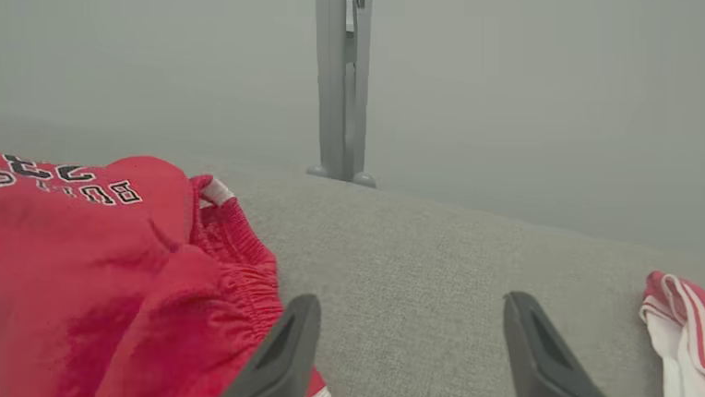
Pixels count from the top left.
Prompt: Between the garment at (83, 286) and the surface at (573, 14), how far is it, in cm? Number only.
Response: 56.3

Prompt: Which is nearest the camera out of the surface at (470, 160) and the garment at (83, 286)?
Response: garment at (83, 286)

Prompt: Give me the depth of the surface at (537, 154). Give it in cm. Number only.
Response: 60.7

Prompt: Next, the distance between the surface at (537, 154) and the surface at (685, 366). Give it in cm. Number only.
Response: 45.3

